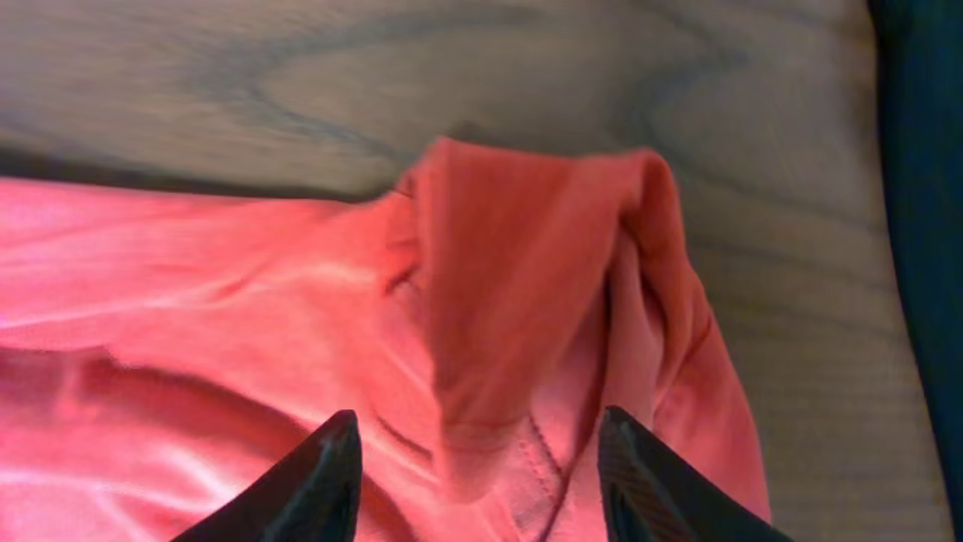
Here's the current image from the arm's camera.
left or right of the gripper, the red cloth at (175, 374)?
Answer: Left
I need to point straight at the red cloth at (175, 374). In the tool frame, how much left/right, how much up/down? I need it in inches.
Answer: 3.8in to the left, then 0.9in down
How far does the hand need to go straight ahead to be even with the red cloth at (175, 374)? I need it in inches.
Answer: About 2.1in
